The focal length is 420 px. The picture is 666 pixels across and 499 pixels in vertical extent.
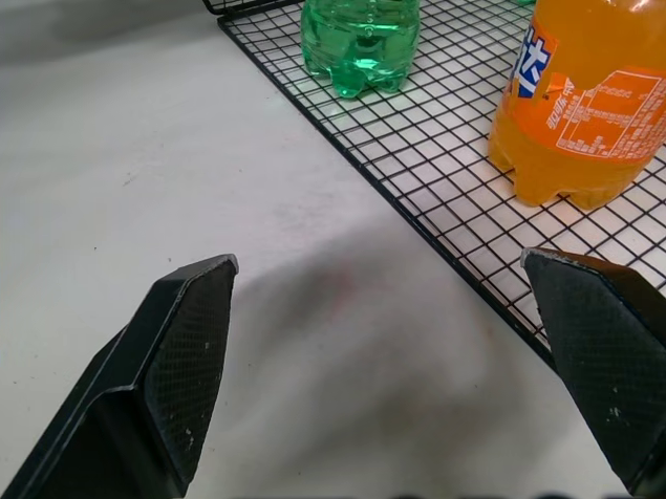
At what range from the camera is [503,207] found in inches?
7.17

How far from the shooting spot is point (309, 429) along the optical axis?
122 mm

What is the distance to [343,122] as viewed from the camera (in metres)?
0.21

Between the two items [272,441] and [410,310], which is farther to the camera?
[410,310]

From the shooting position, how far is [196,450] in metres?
0.07

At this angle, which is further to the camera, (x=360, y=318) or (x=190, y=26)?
(x=190, y=26)

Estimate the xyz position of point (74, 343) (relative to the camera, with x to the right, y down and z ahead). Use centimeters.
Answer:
(-8.5, 3.1, 13.3)

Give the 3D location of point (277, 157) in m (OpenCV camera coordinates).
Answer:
(-0.026, -0.043, 0.192)

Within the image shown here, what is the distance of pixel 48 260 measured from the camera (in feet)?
0.50

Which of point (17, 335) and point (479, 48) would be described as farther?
point (479, 48)

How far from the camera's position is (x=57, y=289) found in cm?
14.4

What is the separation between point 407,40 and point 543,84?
0.284 ft

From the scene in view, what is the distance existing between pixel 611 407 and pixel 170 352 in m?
0.08

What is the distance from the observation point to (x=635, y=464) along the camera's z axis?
0.222ft

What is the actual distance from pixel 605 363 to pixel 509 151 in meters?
0.12

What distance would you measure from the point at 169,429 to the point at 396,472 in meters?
0.08

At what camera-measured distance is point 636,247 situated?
17.1cm

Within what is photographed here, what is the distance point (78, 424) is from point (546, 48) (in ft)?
0.56

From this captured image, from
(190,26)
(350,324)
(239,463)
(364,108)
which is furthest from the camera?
(190,26)

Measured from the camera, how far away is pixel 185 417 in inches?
2.78

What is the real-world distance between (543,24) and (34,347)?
20.4 cm

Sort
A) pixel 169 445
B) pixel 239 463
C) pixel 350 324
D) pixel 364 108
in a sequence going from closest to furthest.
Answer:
pixel 169 445
pixel 239 463
pixel 350 324
pixel 364 108

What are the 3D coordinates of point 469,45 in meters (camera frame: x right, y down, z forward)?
(0.088, -0.133, 0.267)
